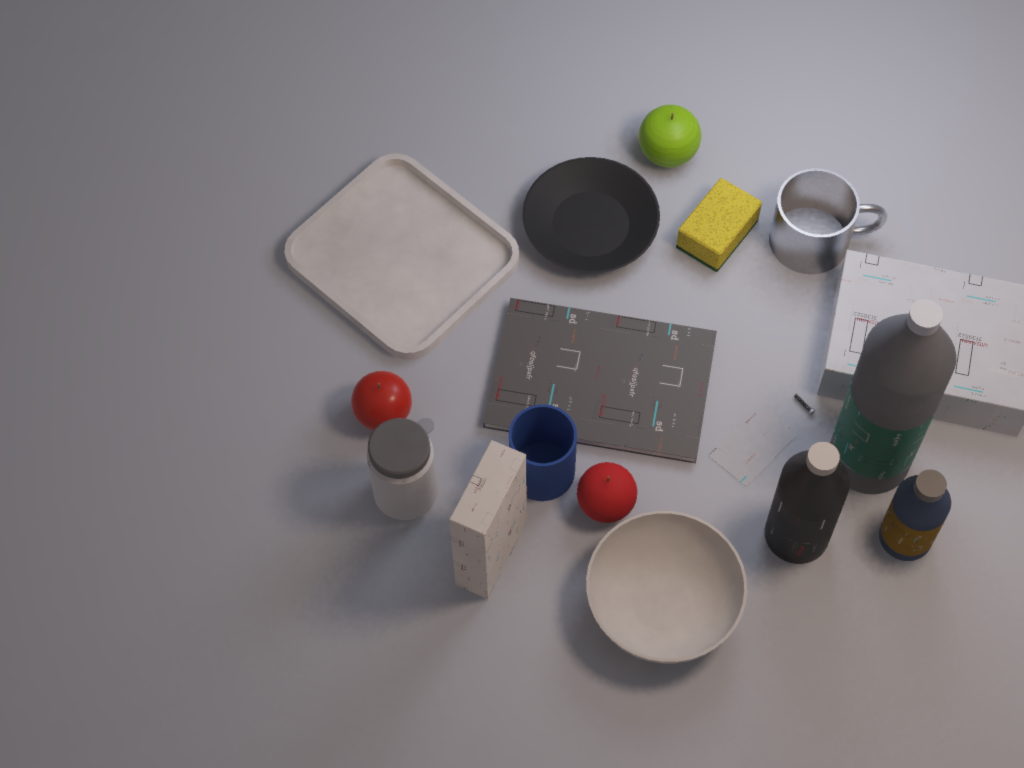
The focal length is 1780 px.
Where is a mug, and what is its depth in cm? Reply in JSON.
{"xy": [817, 221], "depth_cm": 204.4}
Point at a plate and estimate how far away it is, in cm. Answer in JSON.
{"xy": [591, 215], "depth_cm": 205.1}
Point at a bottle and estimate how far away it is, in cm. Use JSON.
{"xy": [915, 516], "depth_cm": 176.9}
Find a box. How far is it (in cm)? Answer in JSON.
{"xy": [489, 519], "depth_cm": 169.4}
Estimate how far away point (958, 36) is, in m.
2.170
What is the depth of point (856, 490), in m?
1.891
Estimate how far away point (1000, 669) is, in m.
1.801
